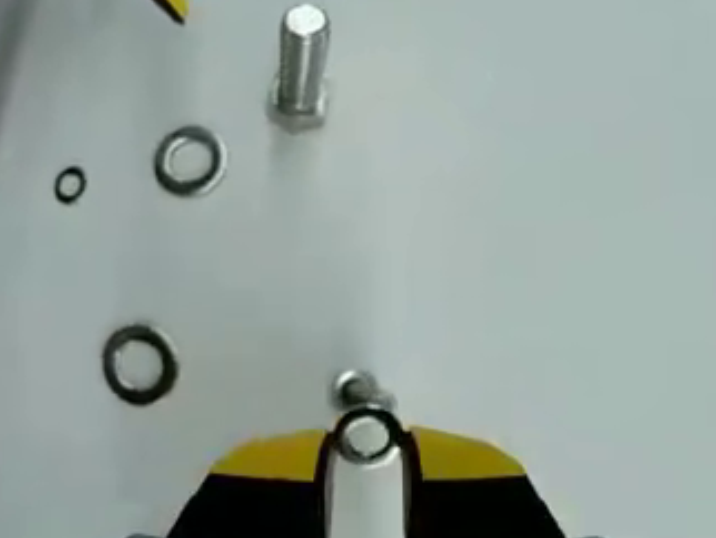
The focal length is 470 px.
I need to know whether the small washer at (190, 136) is too wide for fingers that open to 2.5 in. Is it? Yes or no? no
In the photo, is the large bolt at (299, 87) further right or further left than the small washer? right
